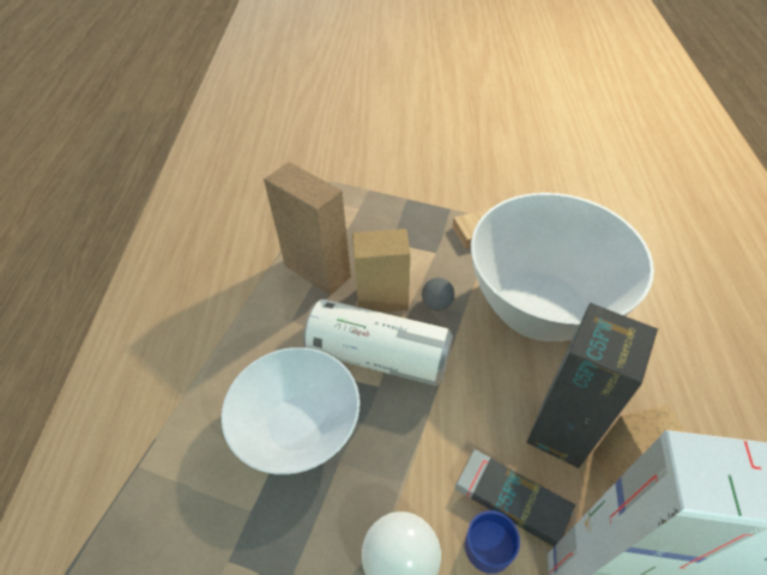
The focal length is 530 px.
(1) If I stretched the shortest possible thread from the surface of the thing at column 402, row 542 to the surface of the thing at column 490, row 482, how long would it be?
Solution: 0.05m.
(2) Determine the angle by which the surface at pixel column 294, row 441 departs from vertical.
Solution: 90 deg.
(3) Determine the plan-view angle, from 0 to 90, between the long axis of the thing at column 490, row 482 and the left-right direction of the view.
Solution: 31 deg.
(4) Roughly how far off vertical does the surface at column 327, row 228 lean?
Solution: 0 deg.
